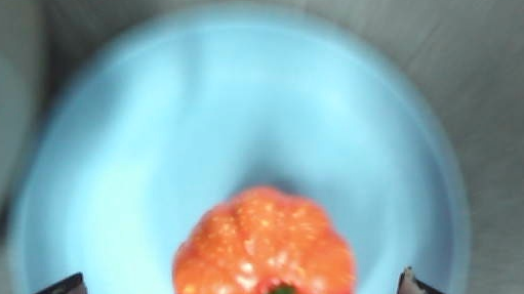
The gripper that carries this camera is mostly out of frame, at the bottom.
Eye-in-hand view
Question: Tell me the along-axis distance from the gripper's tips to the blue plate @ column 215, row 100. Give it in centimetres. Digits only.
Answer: 12.1

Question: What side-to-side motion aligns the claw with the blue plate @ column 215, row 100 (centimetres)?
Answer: left: 1.3

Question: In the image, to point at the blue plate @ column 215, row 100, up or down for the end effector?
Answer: up

